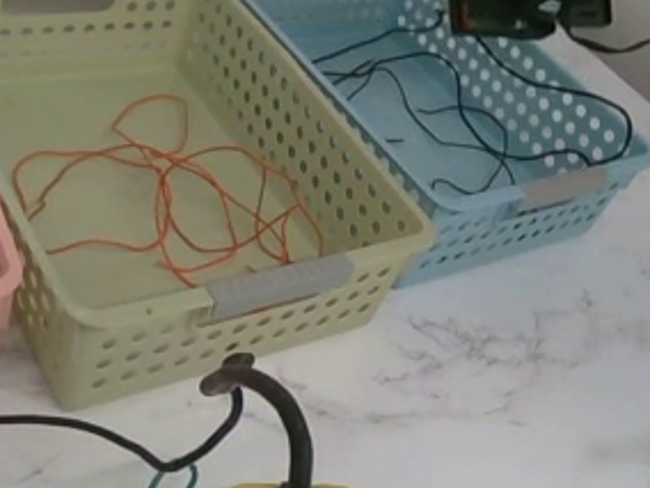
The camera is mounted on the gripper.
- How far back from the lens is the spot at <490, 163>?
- 27.3 inches.
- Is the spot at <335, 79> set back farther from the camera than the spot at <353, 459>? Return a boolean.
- True
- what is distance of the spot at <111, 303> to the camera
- 19.0 inches.
